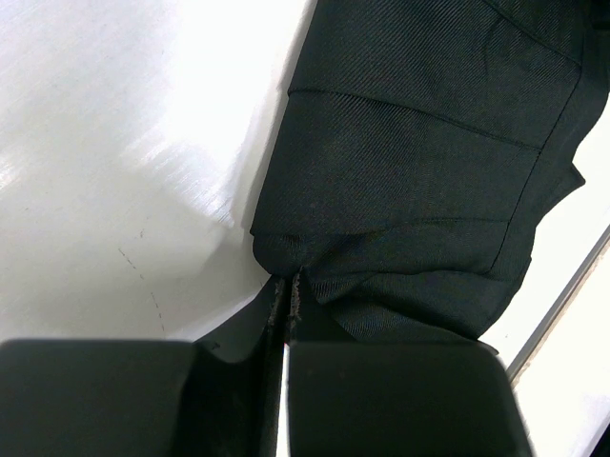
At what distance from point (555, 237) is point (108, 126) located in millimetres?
330

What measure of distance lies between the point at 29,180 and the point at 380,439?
10.8 centimetres

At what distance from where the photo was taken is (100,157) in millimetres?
105

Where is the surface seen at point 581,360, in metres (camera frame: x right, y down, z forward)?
(0.335, 0.156, 0.448)

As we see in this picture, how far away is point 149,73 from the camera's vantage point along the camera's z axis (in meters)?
0.11

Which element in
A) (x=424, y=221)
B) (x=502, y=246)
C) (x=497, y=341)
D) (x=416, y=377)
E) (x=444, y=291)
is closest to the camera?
(x=416, y=377)

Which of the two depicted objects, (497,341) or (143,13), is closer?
(143,13)

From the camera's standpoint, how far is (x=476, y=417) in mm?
30

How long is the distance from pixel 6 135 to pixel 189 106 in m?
0.05

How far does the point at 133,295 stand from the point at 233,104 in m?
0.07

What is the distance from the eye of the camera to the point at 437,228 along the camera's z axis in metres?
0.19

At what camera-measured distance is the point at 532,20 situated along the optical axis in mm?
184

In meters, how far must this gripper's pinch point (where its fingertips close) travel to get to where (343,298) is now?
0.04

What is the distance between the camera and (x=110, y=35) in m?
0.10

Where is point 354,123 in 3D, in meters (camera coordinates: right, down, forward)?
(0.018, -0.041, 0.139)

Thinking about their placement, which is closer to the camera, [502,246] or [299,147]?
[299,147]

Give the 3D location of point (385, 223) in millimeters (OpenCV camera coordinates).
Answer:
(35, -4, 165)

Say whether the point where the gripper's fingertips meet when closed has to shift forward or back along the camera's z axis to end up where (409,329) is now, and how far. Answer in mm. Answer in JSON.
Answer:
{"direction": "forward", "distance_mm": 46}

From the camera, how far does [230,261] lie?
0.14 meters

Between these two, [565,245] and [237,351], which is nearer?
[237,351]

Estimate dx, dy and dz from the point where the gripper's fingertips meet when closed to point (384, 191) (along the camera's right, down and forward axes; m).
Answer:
(0.040, -0.034, 0.009)

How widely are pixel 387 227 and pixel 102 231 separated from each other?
112 millimetres

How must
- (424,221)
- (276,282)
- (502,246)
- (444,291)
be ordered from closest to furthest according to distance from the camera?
(276,282)
(424,221)
(444,291)
(502,246)

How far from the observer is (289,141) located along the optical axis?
0.438ft

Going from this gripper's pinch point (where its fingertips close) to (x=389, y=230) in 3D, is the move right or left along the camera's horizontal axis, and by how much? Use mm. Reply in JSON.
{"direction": "right", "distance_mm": 44}

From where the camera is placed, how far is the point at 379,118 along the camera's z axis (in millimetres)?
147
